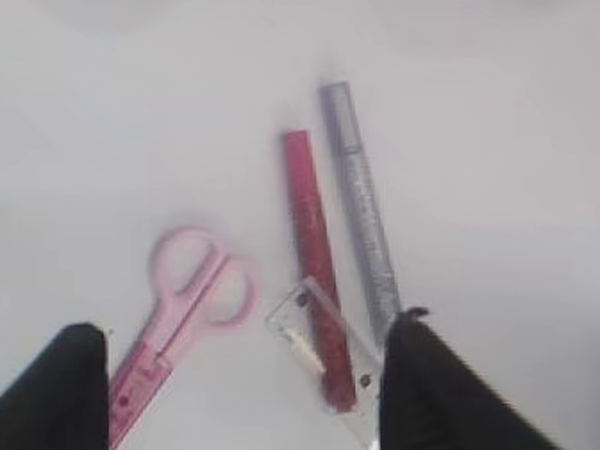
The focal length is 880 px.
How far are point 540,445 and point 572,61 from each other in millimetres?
422

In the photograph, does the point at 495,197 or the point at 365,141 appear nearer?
the point at 365,141

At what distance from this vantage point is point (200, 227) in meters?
0.377

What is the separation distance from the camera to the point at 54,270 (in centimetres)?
34.6

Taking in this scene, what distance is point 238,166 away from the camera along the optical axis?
38.4cm

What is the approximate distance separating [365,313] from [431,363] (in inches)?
12.42

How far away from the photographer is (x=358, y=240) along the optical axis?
0.416m

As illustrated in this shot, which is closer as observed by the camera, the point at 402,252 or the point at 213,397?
the point at 213,397

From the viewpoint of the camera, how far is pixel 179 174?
371 millimetres

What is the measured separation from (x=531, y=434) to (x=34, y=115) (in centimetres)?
28.5

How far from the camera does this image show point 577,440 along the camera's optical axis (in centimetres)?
49.1

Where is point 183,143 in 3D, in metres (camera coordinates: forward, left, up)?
(0.371, 0.050, 0.035)

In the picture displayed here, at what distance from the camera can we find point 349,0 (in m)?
0.409

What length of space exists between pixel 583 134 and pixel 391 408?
0.402m

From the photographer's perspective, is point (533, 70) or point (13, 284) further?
point (533, 70)

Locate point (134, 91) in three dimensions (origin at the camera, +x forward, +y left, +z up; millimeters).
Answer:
(359, 69, 55)

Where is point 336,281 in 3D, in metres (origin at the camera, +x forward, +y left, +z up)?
(0.411, -0.017, -0.026)

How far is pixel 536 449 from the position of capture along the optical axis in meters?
0.090

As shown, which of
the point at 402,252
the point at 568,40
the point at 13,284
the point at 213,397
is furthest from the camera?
the point at 568,40

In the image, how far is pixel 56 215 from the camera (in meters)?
0.345

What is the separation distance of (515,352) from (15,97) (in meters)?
0.281

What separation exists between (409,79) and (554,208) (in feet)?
0.368

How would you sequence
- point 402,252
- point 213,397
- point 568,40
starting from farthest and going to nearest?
point 568,40 → point 402,252 → point 213,397
